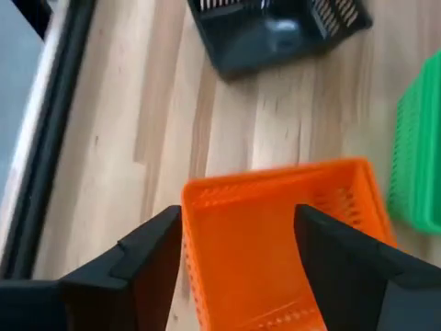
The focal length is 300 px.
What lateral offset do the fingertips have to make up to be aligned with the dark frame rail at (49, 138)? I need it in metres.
Should be 0.165 metres to the left.

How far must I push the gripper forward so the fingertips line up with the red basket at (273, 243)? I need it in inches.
5.2 inches along the approach axis.

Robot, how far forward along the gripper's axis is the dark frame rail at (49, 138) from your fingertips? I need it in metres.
0.170 metres more.

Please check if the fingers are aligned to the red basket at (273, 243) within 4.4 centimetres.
No

